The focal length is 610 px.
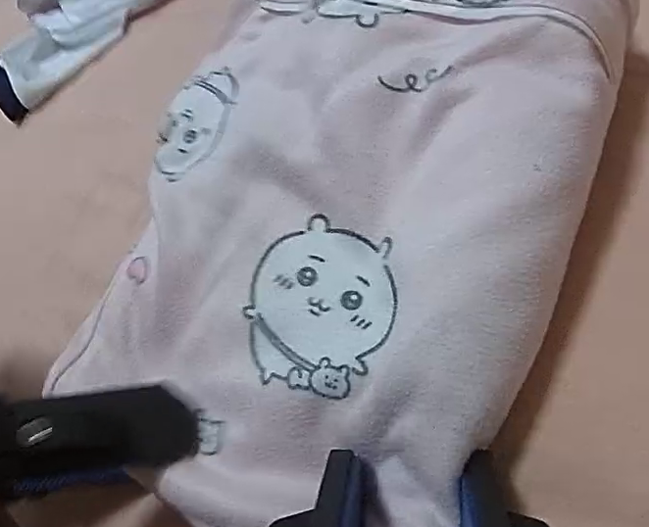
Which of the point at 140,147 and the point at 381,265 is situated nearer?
the point at 381,265

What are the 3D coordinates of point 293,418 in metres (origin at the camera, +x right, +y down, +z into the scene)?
(-0.007, 0.035, 0.134)

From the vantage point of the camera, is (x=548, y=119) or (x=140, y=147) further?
(x=140, y=147)

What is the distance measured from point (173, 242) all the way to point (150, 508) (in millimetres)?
80

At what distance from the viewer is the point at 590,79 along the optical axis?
0.404 feet

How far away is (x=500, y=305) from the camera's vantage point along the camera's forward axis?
0.382 feet

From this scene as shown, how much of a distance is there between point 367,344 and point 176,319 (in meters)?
0.060

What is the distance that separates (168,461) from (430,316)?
0.079 meters

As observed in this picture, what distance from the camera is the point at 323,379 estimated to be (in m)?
0.132

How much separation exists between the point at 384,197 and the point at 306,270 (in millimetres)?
25

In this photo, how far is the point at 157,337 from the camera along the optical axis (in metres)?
0.165

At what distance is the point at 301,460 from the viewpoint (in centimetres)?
13.2

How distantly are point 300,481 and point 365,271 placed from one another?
0.050 meters

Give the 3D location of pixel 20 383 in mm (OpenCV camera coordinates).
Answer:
(-131, 47, 232)

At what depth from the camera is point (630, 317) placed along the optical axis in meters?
0.131

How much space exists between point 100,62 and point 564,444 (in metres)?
0.333

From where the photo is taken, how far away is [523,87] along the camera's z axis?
0.415ft

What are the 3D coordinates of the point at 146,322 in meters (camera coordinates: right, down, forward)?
(-0.051, 0.016, 0.167)

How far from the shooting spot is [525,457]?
0.127 metres

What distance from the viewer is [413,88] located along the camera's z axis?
0.138 m
